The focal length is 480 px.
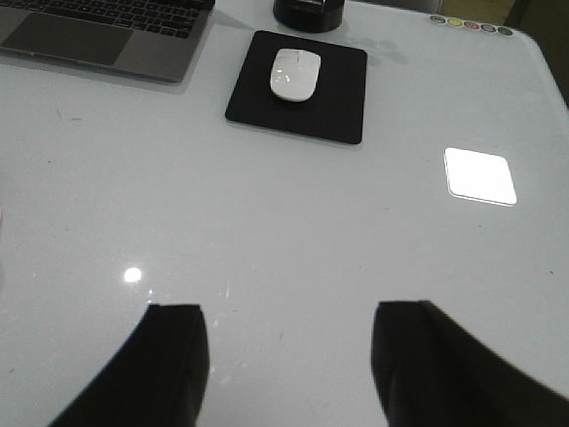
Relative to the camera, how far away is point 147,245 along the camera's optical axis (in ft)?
1.423

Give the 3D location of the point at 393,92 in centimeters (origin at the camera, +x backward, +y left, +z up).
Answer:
(-64.0, -14.4, 16.1)

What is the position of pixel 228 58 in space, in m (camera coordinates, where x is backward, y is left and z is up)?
(-0.639, 0.075, 0.206)

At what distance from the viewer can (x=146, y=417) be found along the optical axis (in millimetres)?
71

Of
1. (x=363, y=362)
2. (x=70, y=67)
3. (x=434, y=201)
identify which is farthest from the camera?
(x=70, y=67)

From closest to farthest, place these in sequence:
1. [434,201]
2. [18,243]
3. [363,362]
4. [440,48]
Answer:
[363,362] < [18,243] < [434,201] < [440,48]

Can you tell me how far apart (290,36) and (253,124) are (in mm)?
208

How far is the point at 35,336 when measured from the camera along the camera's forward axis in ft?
1.208

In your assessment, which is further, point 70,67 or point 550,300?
point 70,67

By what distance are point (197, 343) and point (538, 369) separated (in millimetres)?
392

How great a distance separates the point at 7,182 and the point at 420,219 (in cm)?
40.9

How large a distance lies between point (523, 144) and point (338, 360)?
15.32 inches

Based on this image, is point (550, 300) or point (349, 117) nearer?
point (550, 300)

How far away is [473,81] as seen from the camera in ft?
2.234

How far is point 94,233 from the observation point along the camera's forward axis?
435 mm

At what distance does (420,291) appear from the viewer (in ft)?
1.449

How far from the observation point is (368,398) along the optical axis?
0.373 metres

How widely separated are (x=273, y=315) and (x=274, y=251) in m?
0.066

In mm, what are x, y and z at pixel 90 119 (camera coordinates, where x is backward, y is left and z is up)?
(-529, 215, 104)

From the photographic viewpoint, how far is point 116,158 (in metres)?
0.497

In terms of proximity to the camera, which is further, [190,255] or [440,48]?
[440,48]

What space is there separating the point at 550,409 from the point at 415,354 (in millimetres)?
28

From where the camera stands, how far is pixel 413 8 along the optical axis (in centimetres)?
84.5
